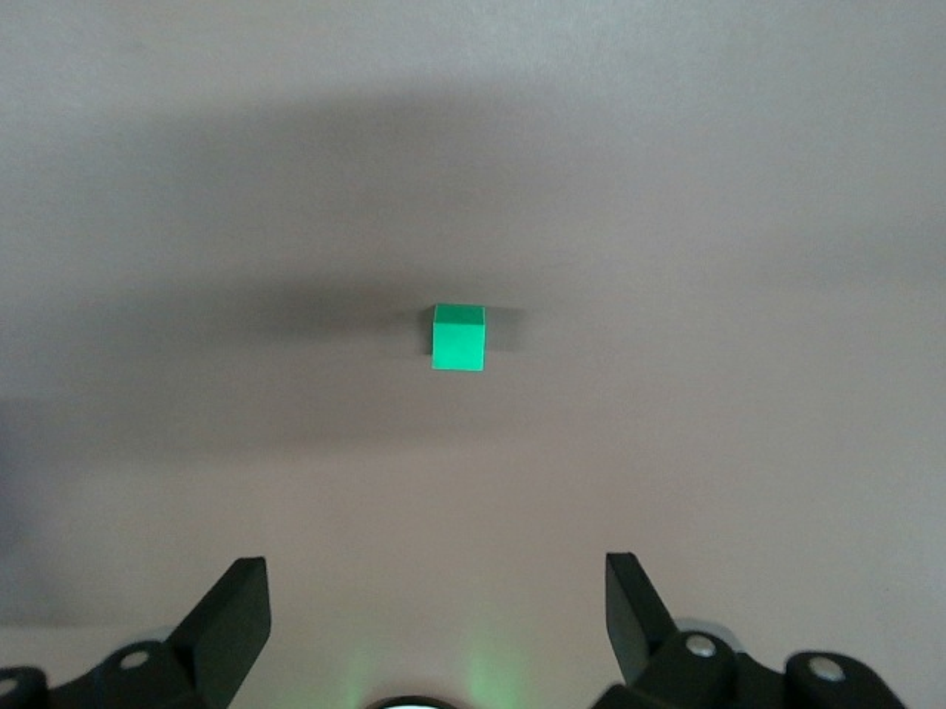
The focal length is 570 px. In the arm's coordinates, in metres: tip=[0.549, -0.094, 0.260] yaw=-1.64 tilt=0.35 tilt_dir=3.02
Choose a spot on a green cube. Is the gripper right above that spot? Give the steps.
Green cube: at (458, 324)
Going straight down, the gripper lands at: (463, 272)
Error right in the image ≈ -0.002 m
Error up in the image ≈ -0.026 m
Image right, in the arm's axes = (cos(yaw), sin(yaw)) = (cos(-1.64), sin(-1.64)) = (-0.069, -0.998)
Image up, in the arm's axes = (-sin(yaw), cos(yaw)) = (0.998, -0.069)
Move = error right × image right + error up × image up = -0.002 × (-0.069, -0.998) + (-0.026) × (0.998, -0.069) = (-0.026, 0.004) m
New position = tip + move = (0.549, -0.094) + (-0.026, 0.004) = (0.523, -0.090) m
Distance to move = √((-0.026)² + 0.004²) = 0.026 m
Lined up (within 0.02 m)? 0.026 ≥ 0.02, so no
